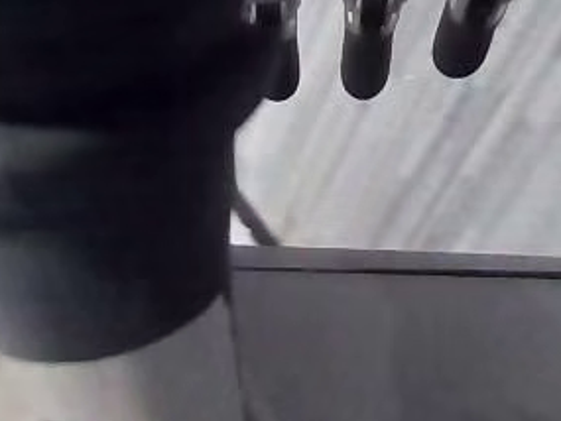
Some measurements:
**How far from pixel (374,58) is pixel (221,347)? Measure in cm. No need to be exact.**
12 cm

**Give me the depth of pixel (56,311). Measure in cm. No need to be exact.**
6 cm

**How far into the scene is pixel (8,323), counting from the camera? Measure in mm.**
63 mm

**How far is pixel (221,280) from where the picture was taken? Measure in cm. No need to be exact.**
7 cm

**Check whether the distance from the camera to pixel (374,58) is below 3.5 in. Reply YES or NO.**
NO

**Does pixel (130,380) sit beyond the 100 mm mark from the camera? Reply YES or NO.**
NO

